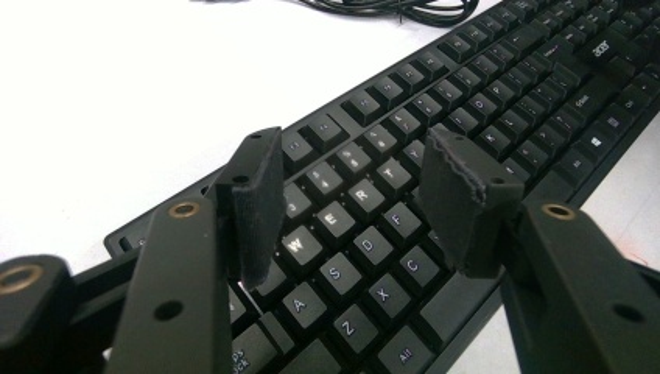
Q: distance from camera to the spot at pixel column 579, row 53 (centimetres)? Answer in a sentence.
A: In this image, the depth of the spot at pixel column 579, row 53 is roughly 23 centimetres.
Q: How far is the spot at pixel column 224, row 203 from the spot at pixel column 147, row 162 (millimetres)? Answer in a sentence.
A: The spot at pixel column 224, row 203 and the spot at pixel column 147, row 162 are 116 millimetres apart.
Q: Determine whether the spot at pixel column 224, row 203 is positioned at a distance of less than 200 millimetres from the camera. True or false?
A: true
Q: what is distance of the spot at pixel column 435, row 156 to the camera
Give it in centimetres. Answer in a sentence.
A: Seen from the camera, the spot at pixel column 435, row 156 lies at a depth of 10 centimetres.
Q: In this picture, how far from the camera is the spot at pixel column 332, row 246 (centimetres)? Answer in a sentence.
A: Measured from the camera, the spot at pixel column 332, row 246 is 15 centimetres away.
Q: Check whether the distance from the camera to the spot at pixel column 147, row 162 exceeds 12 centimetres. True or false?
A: true
